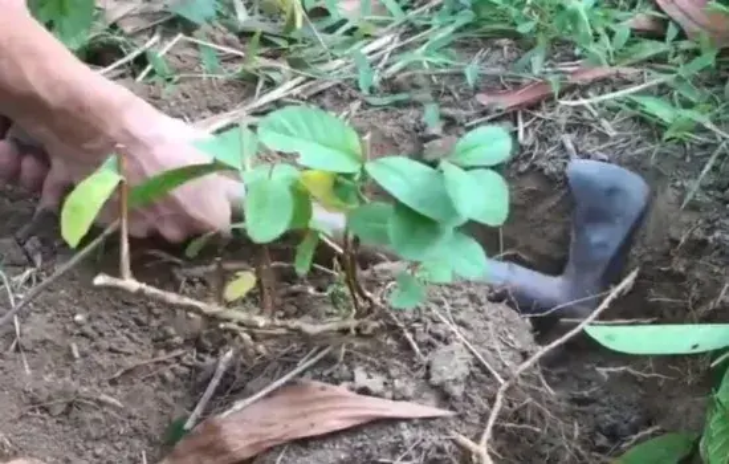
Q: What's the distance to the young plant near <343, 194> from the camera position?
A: About 123.4 centimetres
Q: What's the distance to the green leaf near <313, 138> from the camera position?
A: About 121.8 centimetres
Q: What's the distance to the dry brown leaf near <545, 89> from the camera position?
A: About 163.0 centimetres
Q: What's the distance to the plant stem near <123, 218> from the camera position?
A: About 125.6 centimetres
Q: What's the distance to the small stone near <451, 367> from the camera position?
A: About 133.6 centimetres
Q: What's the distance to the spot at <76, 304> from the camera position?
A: About 144.4 centimetres
